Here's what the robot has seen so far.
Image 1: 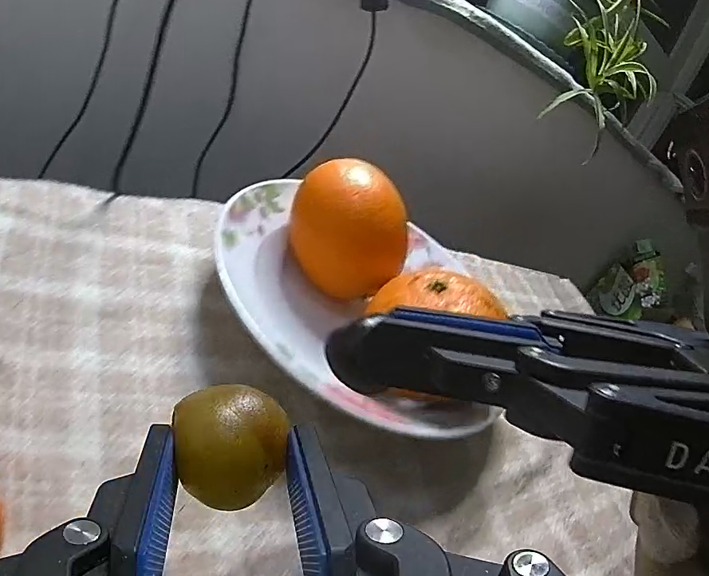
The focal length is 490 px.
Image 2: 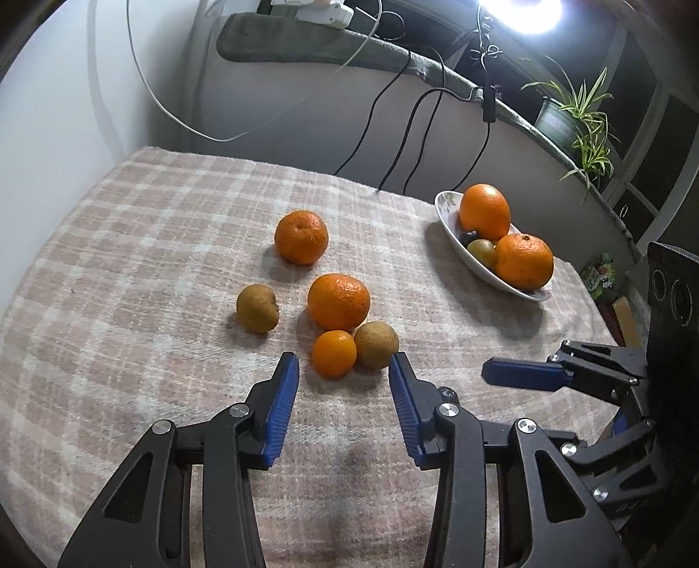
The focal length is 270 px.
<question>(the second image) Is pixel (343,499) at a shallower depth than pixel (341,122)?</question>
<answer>Yep.</answer>
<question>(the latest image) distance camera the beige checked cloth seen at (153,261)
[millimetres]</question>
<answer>The distance between the camera and the beige checked cloth seen at (153,261) comes out to 151 millimetres.</answer>
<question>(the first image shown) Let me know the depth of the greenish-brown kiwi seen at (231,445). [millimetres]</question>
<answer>The photo places the greenish-brown kiwi seen at (231,445) at a depth of 104 millimetres.</answer>
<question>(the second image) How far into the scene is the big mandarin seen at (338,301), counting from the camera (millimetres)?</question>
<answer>The distance from the camera to the big mandarin seen at (338,301) is 150 millimetres.</answer>
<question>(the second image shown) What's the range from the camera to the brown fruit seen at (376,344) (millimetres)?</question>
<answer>The brown fruit seen at (376,344) is at a depth of 144 millimetres.</answer>
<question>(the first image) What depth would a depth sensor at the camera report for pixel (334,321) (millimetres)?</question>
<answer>The estimated depth of pixel (334,321) from the camera is 259 millimetres.</answer>
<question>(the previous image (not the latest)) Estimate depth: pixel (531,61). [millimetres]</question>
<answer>The distance between the lens and pixel (531,61) is 468 millimetres.</answer>
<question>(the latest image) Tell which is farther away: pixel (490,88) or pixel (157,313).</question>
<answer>Of pixel (490,88) and pixel (157,313), the one farther from the camera is pixel (490,88).</answer>
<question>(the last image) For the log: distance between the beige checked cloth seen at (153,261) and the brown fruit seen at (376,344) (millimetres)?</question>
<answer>The beige checked cloth seen at (153,261) and the brown fruit seen at (376,344) sit about 158 millimetres from each other.</answer>
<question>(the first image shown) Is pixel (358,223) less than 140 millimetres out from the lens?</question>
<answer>Nope.</answer>
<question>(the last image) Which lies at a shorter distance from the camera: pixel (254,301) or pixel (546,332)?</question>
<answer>Of pixel (254,301) and pixel (546,332), the camera is closer to pixel (254,301).</answer>
